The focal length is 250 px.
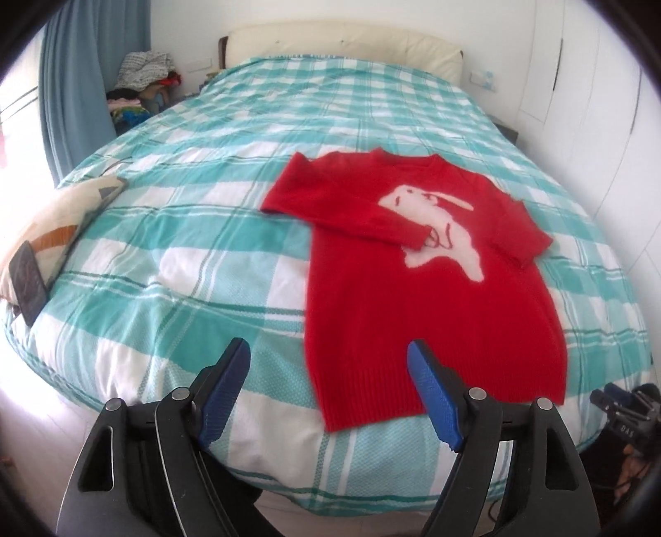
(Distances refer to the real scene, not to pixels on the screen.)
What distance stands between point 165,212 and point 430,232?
1.399ft

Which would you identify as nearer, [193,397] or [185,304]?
[193,397]

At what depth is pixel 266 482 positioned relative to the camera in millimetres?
149

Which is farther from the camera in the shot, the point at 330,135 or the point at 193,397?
the point at 330,135

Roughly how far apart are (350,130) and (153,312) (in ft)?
2.071

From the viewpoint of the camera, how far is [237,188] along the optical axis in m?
0.403

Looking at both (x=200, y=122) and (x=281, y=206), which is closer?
(x=281, y=206)

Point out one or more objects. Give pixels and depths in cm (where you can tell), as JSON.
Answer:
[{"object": "small red sweater", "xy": [434, 289], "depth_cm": 26.9}, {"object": "blue curtain", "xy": [74, 74]}, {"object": "patterned cushion", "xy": [54, 231]}, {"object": "dark phone", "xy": [27, 285]}]

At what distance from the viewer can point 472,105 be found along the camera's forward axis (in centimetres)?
105.3

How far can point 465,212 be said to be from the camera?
14.93 inches

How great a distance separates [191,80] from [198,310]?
228.7 centimetres

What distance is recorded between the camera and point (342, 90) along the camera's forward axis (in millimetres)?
1058

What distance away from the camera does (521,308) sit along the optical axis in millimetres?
248

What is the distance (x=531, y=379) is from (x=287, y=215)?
37.7 centimetres

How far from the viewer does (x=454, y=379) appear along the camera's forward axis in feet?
0.263

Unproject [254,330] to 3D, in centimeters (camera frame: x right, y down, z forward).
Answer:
(-6.9, 5.3, 23.0)

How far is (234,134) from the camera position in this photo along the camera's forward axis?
578mm

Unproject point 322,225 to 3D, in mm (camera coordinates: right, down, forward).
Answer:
(-6, -65, 338)
